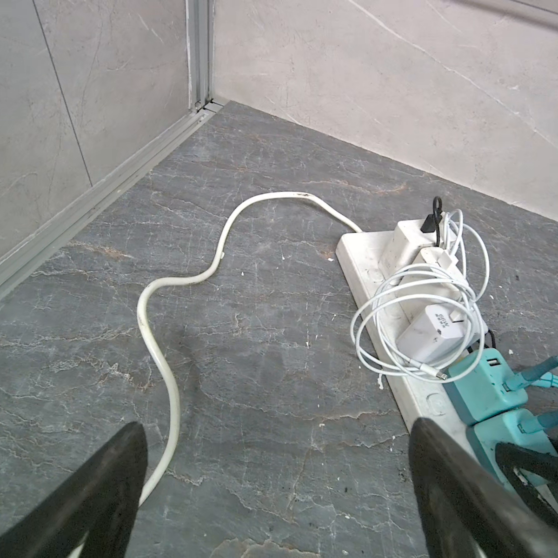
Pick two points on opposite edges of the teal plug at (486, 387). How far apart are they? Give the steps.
Real size ≈ 5.0 cm
Endpoints: (455, 409), (512, 371)
Size in the image = √((512 - 455)² + (409 - 371)²) = 69 px
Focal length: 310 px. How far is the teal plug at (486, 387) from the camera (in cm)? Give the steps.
Depth = focal length · real size / size in the image = 310 · 5.0 / 69 = 22.5 cm
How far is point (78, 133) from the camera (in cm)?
40.1
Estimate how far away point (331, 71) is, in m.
0.524
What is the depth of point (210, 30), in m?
0.542
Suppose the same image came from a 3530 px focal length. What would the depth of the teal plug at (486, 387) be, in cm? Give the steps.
Depth = focal length · real size / size in the image = 3530 · 5.0 / 69 = 255.8 cm
